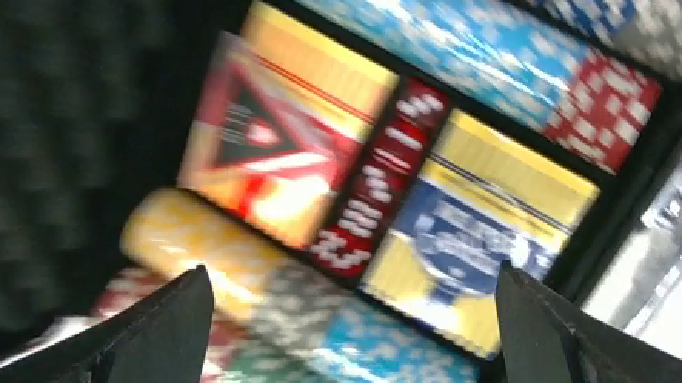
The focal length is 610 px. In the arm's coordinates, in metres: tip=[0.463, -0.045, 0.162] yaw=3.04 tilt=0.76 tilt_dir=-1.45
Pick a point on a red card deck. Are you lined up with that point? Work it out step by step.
Red card deck: at (290, 129)
Spot straight below the gripper: (419, 210)
Gap right in the image ≈ -0.058 m
Gap up in the image ≈ 0.034 m
Image right, in the arm's axes = (cos(yaw), sin(yaw)) = (cos(3.04), sin(3.04)) = (-0.995, 0.101)
Image up, in the arm's axes = (-sin(yaw), cos(yaw)) = (-0.101, -0.995)
Move = gap right × image right + gap up × image up = -0.058 × (-0.995, 0.101) + 0.034 × (-0.101, -0.995) = (0.054, -0.040) m
Target = tip + move = (0.463, -0.045) + (0.054, -0.040) = (0.517, -0.085) m
Length of the move = √(0.054² + (-0.040)²) = 0.067 m
Lined up (within 0.02 m)? 0.067 ≥ 0.02, so no
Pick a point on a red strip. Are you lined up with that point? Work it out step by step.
Red strip: at (382, 176)
Spot straight below the gripper: (419, 210)
Gap right in the image ≈ -0.018 m
Gap up in the image ≈ 0.014 m
Image right, in the arm's axes = (cos(yaw), sin(yaw)) = (cos(3.04), sin(3.04)) = (-0.995, 0.101)
Image up, in the arm's axes = (-sin(yaw), cos(yaw)) = (-0.101, -0.995)
Move = gap right × image right + gap up × image up = -0.018 × (-0.995, 0.101) + 0.014 × (-0.101, -0.995) = (0.016, -0.016) m
Target = tip + move = (0.463, -0.045) + (0.016, -0.016) = (0.479, -0.061) m
Length of the move = √(0.016² + (-0.016)²) = 0.023 m
Lined up (within 0.02 m)? 0.023 ≥ 0.02, so no
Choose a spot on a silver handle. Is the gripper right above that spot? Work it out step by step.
Silver handle: at (678, 268)
Spot straight below the gripper: (419, 210)
Gap right in the image ≈ 0.112 m
Gap up in the image ≈ -0.029 m
Image right, in the arm's axes = (cos(yaw), sin(yaw)) = (cos(3.04), sin(3.04)) = (-0.995, 0.101)
Image up, in the arm's axes = (-sin(yaw), cos(yaw)) = (-0.101, -0.995)
Move = gap right × image right + gap up × image up = 0.112 × (-0.995, 0.101) + (-0.029) × (-0.101, -0.995) = (-0.109, 0.040) m
Target = tip + move = (0.463, -0.045) + (-0.109, 0.040) = (0.354, -0.005) m
Length of the move = √((-0.109)² + 0.040²) = 0.116 m
Lined up (within 0.02 m)? 0.116 ≥ 0.02, so no
